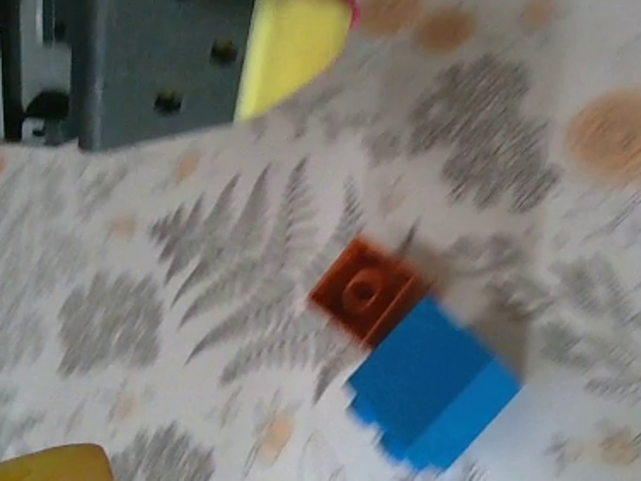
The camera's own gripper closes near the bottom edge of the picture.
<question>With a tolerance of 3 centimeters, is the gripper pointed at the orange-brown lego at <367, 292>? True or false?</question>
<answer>False</answer>
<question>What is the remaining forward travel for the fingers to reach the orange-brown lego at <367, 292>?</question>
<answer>Roughly 13.3 centimeters</answer>
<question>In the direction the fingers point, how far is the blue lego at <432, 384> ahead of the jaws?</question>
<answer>Roughly 8.6 centimeters</answer>
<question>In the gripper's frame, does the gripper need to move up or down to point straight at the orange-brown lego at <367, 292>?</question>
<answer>Down</answer>
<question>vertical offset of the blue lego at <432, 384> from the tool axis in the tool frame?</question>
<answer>Down by 5.3 centimeters</answer>
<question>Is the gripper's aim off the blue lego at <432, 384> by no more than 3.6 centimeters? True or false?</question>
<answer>False</answer>
